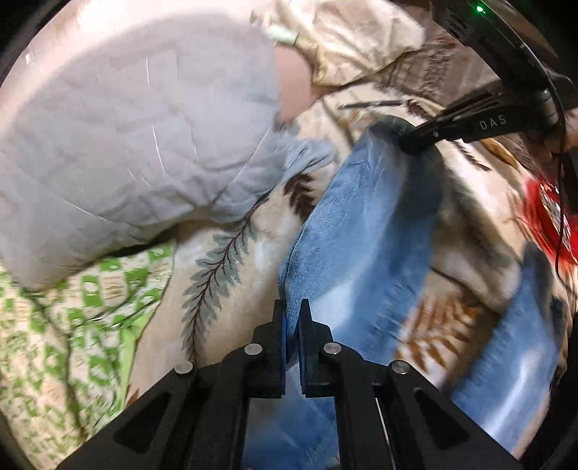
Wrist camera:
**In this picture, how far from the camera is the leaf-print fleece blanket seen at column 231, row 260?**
26.0 centimetres.

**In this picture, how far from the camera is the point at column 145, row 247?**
25.2 centimetres.

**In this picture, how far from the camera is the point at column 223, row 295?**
24.1 centimetres.

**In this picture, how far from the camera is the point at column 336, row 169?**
29.8 centimetres.

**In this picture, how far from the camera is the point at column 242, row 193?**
24.5 centimetres.

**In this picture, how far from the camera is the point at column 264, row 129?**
23.5 centimetres.

